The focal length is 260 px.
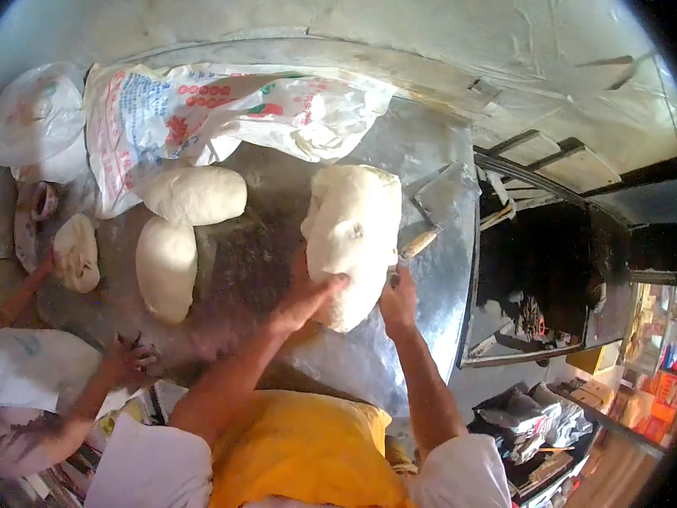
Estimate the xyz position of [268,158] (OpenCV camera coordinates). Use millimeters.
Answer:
(-156, -218, 548)

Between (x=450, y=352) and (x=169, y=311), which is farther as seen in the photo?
(x=450, y=352)

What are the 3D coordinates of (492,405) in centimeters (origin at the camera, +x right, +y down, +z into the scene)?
(105.6, 98.9, 128.9)

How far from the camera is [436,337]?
563mm

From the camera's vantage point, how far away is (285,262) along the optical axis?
55.2cm

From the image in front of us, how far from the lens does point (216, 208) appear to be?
1.464 ft

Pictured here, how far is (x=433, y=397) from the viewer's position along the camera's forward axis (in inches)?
14.37

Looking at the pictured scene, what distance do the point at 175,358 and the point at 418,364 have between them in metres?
0.518

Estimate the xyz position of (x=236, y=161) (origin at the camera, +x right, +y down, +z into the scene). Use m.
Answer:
(-0.225, -0.211, 0.528)

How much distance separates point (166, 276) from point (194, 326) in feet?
0.470

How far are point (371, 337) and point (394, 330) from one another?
0.428ft

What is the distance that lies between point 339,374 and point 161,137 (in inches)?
27.99

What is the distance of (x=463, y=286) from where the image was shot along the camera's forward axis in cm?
57.1

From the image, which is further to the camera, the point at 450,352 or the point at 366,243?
the point at 450,352

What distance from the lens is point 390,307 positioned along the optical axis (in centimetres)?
43.9

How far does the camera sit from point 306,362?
0.531 m

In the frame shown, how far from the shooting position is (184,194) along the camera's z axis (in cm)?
42.1

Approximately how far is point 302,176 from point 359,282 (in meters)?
0.291

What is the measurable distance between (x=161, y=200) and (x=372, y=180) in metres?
0.403

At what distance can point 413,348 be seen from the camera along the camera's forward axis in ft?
1.330
